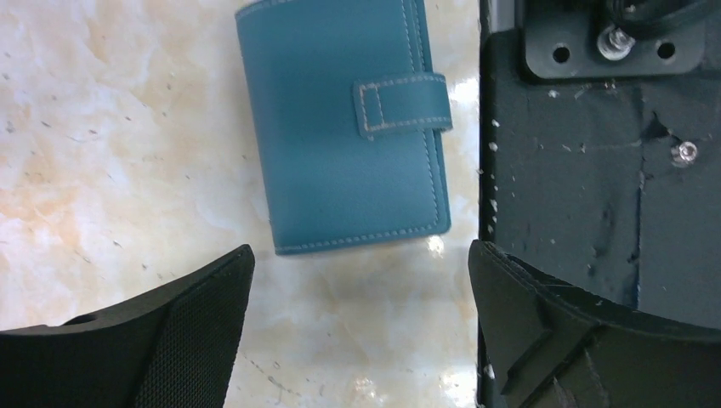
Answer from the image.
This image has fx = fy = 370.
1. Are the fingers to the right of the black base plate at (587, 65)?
No.
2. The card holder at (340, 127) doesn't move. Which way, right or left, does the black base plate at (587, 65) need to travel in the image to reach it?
Left.
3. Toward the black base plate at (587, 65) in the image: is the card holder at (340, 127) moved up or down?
Up.
